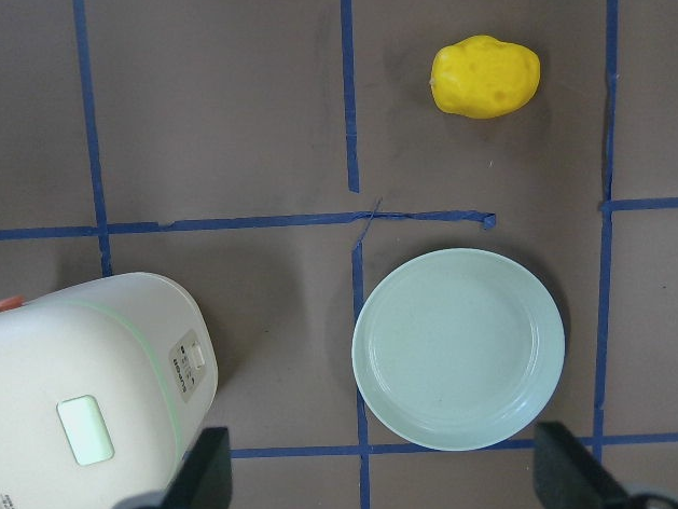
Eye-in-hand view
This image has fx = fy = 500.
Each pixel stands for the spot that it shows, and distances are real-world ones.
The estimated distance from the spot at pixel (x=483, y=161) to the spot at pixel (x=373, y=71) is 13.1 cm.
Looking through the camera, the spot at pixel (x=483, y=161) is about 46.3 cm away.
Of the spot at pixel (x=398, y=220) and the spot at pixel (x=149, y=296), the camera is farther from the spot at pixel (x=398, y=220).
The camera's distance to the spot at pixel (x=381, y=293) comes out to 46.8 cm.
